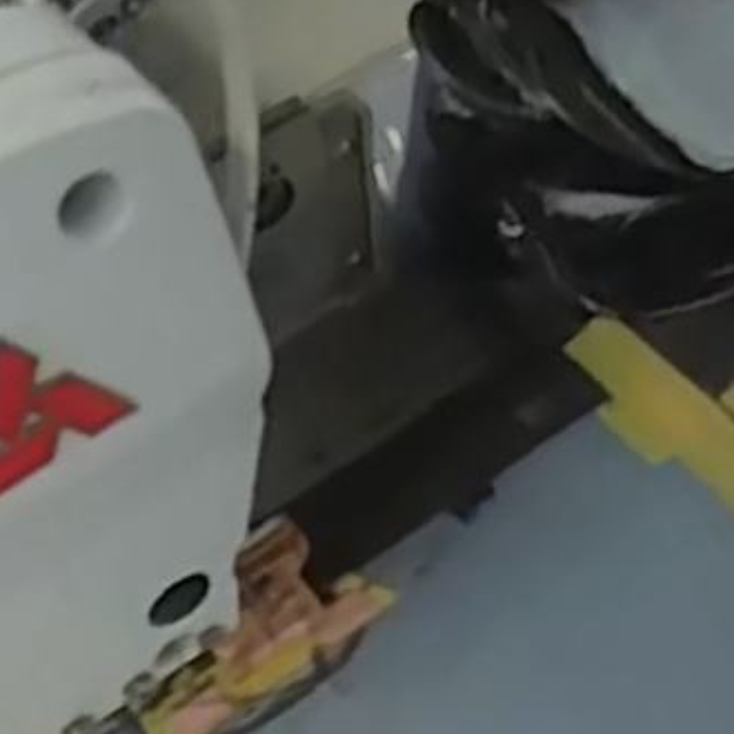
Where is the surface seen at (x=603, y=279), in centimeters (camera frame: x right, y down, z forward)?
(8.5, -3.1, 53.0)

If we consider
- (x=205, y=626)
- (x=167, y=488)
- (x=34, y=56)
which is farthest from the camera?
(x=205, y=626)

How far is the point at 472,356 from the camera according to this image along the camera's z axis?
0.491 metres

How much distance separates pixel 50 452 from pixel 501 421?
0.854 feet

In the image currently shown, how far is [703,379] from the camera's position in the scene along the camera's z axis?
526mm

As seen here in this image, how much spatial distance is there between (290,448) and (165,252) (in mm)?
221

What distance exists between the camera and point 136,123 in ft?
0.825

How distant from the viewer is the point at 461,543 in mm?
488

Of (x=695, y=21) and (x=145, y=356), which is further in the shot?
(x=695, y=21)

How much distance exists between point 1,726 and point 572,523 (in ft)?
0.708

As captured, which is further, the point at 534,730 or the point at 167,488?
the point at 534,730

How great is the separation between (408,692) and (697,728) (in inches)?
3.38

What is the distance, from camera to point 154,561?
341 millimetres

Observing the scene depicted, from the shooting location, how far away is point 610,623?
45.8cm

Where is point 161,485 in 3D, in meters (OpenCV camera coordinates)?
(-0.044, 0.025, 0.316)

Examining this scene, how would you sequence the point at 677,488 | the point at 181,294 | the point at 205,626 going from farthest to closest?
the point at 677,488 > the point at 205,626 > the point at 181,294

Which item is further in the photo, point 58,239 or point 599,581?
point 599,581

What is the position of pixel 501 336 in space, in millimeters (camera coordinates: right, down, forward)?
(48, -11, 530)

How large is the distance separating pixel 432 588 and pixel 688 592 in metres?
0.080

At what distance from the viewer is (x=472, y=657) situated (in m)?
0.454

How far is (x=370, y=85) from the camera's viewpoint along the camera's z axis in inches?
27.23

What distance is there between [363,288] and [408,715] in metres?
0.151

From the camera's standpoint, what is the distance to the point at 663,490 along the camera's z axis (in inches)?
19.59
